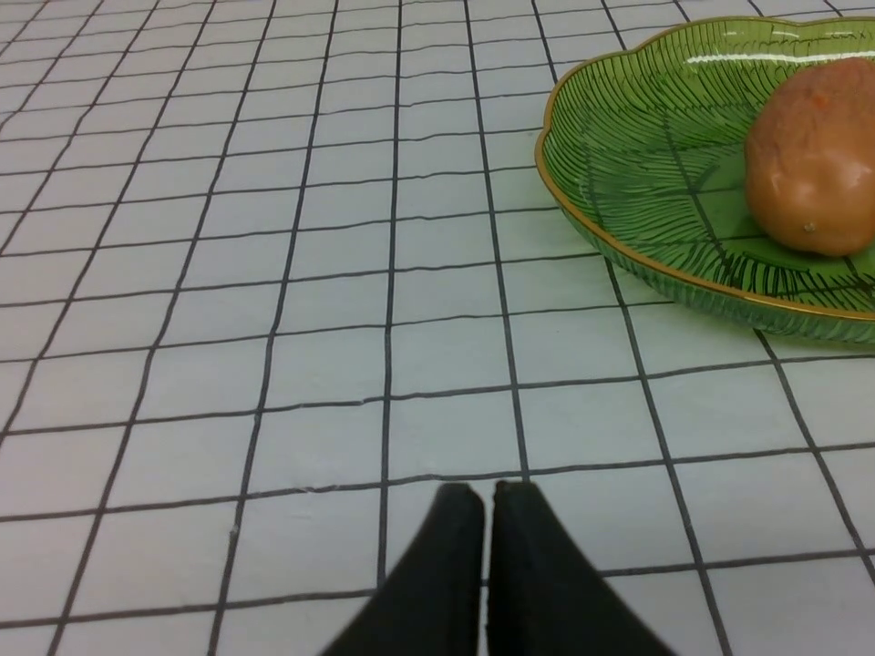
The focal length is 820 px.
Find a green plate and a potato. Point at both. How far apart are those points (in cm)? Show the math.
Green plate: pixel (653, 107), depth ≈ 43.3 cm
Potato: pixel (828, 139), depth ≈ 31.5 cm
Gap in the image plane ≈ 6.0 cm
Depth gap = 43.3 - 31.5 = 11.8 cm
Straight-line distance = √(gap in the image plane² + depth gap²) = √(6.0² + 11.8²) = 13.2 cm
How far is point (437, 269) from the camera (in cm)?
36.5
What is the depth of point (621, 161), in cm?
41.1
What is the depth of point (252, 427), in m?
0.30
